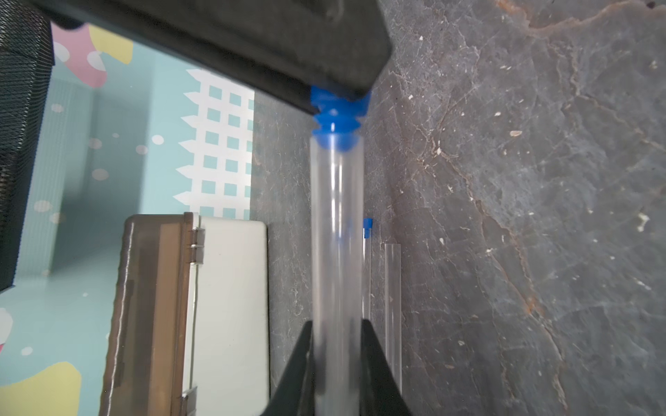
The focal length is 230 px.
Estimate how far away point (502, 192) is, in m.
0.161
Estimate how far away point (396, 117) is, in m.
0.240
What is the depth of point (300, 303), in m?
0.348
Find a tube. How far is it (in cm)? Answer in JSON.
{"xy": [331, 325], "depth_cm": 6.6}
